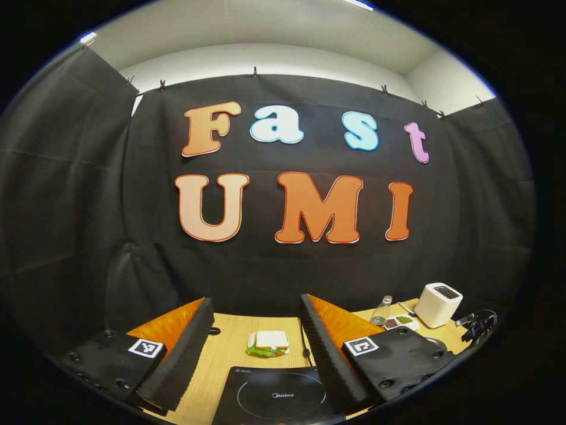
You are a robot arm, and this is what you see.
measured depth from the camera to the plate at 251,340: 17.4 inches.
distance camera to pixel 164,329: 2.9 inches.
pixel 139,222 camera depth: 22.7 inches.
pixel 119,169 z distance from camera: 19.9 inches.
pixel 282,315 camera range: 26.8 inches.
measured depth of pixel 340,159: 27.2 inches.
